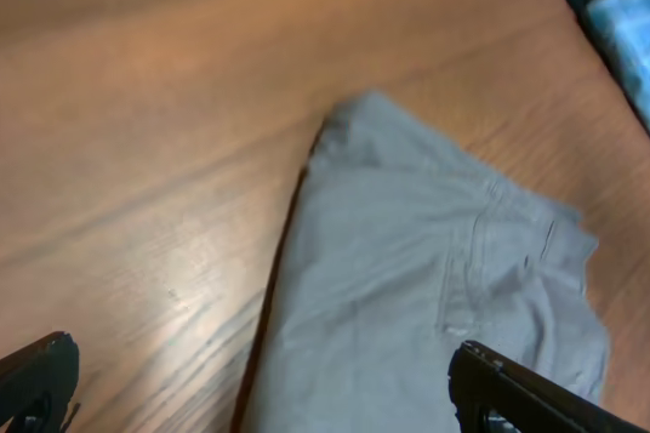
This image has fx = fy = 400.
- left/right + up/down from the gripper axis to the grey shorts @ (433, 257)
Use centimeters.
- 13.4 cm to the right; 9.7 cm down
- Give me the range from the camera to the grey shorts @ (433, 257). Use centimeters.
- approx. 31.5 cm
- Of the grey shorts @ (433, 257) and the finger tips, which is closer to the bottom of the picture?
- the finger tips
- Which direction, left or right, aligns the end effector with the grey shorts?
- right
